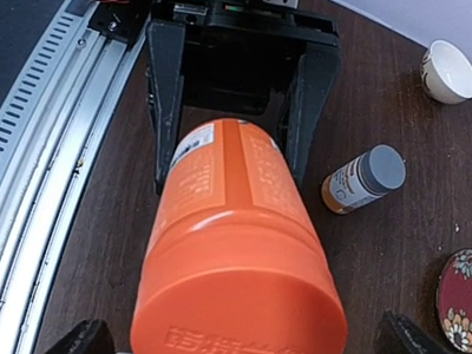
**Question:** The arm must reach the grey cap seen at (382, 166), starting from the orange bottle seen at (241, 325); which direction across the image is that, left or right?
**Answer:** Right.

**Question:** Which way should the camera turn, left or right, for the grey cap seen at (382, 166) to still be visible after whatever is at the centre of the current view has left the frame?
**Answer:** Right.

